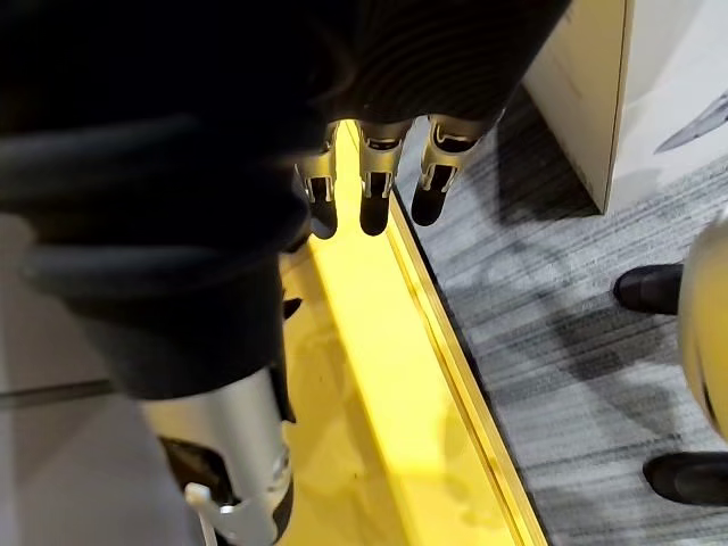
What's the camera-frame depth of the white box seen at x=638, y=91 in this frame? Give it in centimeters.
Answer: 22.4
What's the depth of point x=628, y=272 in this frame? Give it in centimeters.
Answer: 47.0
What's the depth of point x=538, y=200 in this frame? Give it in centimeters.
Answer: 53.3
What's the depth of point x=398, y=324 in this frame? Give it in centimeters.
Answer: 43.9
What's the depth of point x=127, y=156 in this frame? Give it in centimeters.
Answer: 4.2
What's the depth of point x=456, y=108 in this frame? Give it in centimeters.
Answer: 7.1
